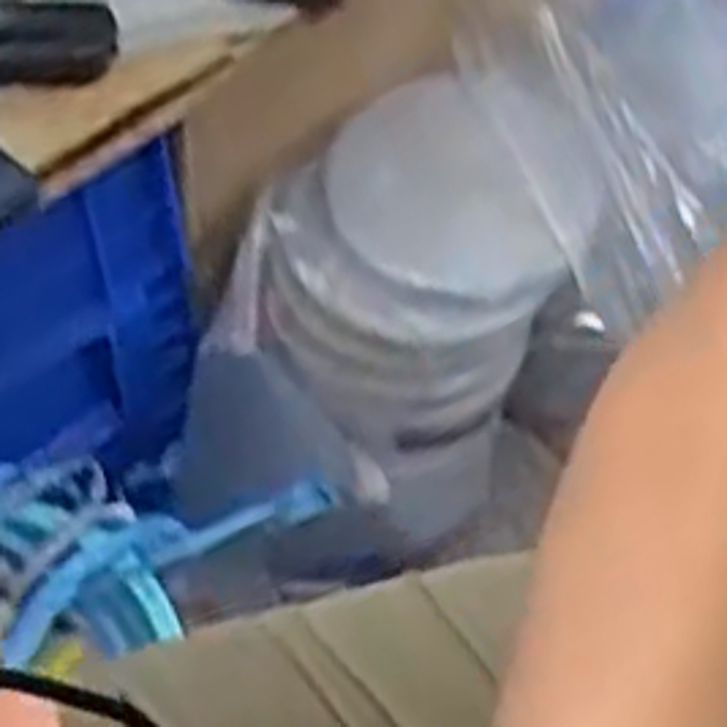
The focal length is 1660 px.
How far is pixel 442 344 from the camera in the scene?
1.103 m

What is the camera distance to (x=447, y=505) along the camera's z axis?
4.022 ft

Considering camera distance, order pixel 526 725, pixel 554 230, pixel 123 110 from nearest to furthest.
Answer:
pixel 526 725 < pixel 123 110 < pixel 554 230

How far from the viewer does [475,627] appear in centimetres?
63.5

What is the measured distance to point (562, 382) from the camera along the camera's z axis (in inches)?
52.19

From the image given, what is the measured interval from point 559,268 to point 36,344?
1.137 ft

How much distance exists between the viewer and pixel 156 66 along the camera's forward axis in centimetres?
90.1

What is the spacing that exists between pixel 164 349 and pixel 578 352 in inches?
13.28

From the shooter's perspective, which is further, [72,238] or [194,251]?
[194,251]

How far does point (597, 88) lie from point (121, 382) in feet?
1.264

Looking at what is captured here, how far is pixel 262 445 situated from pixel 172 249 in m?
0.147

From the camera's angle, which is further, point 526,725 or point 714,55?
point 714,55

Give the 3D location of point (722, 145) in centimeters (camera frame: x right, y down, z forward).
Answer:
(24.5, -14.8, 111.4)

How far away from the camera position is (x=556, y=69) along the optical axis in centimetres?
115.5

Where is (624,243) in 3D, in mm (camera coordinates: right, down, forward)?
(177, -81, 1113)

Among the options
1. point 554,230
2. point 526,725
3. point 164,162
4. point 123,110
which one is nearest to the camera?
point 526,725

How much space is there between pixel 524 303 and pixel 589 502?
0.769m

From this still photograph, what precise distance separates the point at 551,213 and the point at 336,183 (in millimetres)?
150

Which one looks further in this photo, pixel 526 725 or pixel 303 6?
pixel 303 6

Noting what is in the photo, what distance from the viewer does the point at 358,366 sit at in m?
1.090

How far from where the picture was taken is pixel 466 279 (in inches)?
43.47

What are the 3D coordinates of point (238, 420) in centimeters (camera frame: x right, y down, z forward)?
(-8.2, 3.8, 110.6)

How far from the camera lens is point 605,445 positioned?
0.364 m
